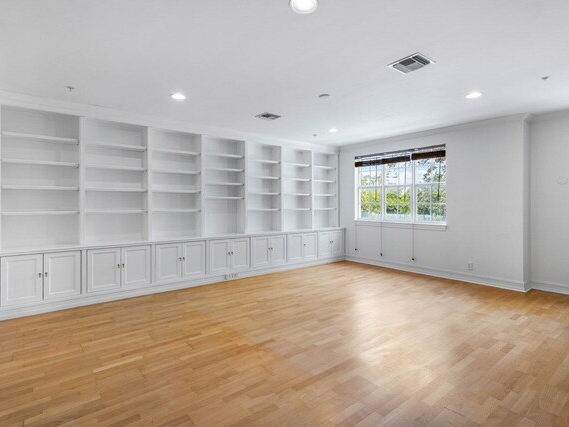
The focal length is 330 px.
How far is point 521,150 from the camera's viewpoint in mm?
4802

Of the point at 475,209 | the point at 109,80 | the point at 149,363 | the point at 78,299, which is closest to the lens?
the point at 149,363

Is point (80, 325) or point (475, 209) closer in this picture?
point (80, 325)

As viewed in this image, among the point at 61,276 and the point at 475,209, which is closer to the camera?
the point at 61,276

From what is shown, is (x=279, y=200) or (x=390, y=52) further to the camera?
(x=279, y=200)

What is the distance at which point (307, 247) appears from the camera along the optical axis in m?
6.83

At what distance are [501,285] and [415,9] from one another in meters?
4.45

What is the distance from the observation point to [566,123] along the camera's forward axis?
4.61 metres

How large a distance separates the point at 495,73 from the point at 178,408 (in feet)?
13.2

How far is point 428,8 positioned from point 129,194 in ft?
14.8

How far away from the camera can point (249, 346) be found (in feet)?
9.94

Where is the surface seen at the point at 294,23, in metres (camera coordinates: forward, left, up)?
(2.40, -0.07, 1.38)

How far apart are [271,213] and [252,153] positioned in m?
1.26

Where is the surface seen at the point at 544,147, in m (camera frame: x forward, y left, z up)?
(4.81, -3.80, 0.96)

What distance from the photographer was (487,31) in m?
2.49

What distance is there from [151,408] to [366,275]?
4.46 metres

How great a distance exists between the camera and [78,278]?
424 cm

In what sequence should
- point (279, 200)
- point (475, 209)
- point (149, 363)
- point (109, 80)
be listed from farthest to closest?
point (279, 200), point (475, 209), point (109, 80), point (149, 363)

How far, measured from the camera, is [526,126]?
192 inches

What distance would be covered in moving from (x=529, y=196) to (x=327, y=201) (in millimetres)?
3886

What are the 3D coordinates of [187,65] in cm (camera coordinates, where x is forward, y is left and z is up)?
(313, 91, 140)

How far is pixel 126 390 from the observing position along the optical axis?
2.31 m

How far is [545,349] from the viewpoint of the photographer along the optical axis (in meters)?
2.91
